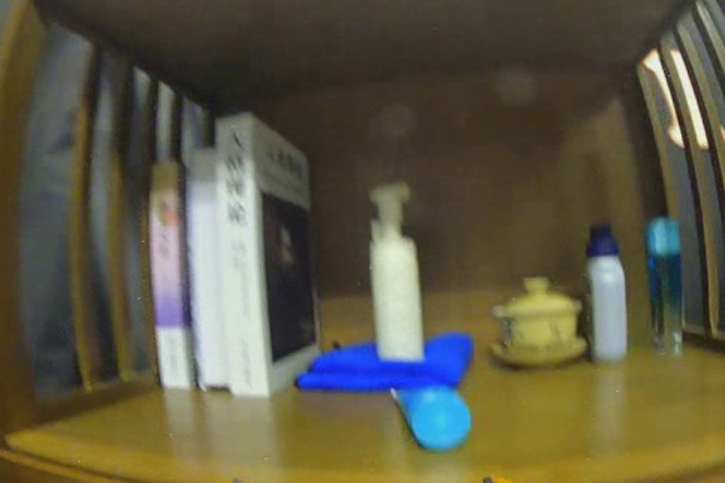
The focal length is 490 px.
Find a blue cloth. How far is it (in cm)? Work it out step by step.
Position in the image: (349, 371)
Edges: (309, 368), (471, 359)
Apparent span = sqrt((471 - 309)**2 + (368 - 359)**2) = 162 px
True span ~ 13.8 cm
Distance = focal length * true span / apparent span = 490 * 13.8 / 162 = 41.7 cm
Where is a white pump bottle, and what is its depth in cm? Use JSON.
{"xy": [395, 251], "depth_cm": 43.2}
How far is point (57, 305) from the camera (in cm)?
80.2
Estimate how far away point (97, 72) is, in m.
0.349
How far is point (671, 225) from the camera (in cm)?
39.0
